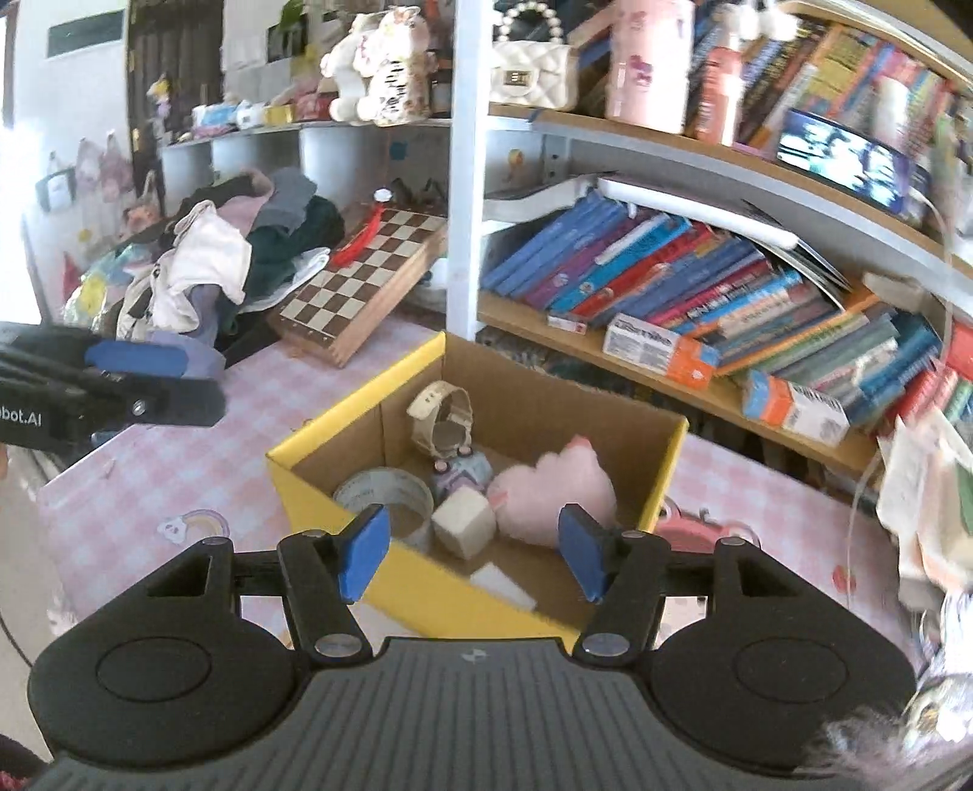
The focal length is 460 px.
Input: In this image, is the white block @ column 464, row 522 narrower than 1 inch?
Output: No.
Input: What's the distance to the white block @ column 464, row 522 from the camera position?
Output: About 12.8 inches.
